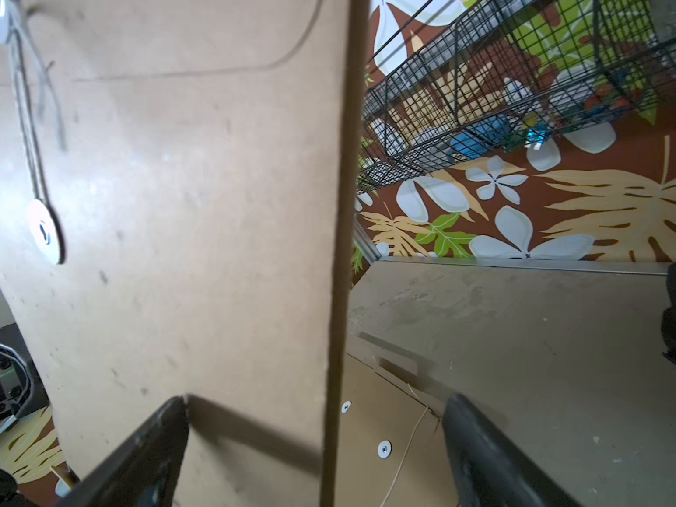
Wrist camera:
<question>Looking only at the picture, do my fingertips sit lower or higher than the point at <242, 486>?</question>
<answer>higher</answer>
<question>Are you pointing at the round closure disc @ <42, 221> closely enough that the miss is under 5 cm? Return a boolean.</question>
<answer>false</answer>
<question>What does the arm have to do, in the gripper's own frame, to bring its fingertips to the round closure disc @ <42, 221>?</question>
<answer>left by 11.1 cm, up by 4.2 cm and forward by 4.7 cm</answer>
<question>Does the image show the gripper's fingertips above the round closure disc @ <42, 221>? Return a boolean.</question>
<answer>false</answer>
